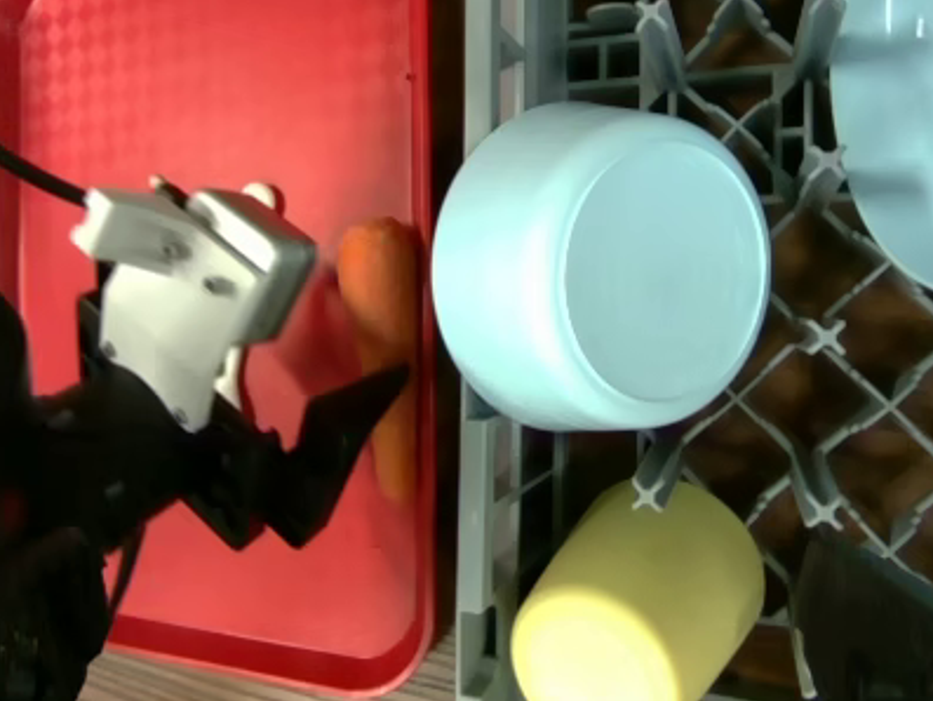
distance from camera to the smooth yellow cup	23.6 cm
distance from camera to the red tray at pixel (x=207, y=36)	42.4 cm
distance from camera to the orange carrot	34.5 cm
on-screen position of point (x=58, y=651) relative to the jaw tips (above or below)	below
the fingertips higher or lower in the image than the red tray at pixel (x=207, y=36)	lower
